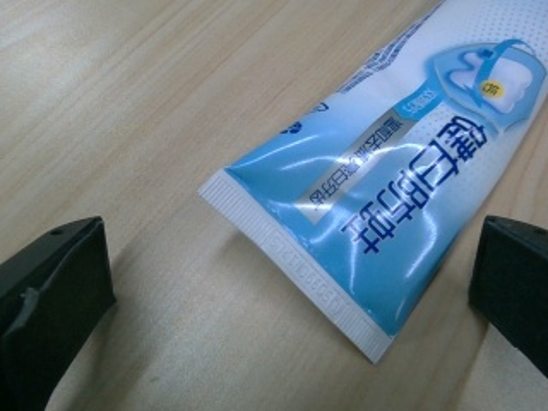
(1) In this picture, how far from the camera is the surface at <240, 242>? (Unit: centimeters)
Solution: Estimated at 10.9 cm.
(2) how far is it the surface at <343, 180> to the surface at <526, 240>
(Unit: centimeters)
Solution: Close to 3.9 cm.
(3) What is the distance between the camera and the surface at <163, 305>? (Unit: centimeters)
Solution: About 10.1 cm from the camera.
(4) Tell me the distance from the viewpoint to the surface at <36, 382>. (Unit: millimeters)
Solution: Around 58 mm.
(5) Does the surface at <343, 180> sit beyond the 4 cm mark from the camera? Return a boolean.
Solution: True
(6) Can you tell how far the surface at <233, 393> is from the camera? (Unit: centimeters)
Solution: That's 9.2 cm.
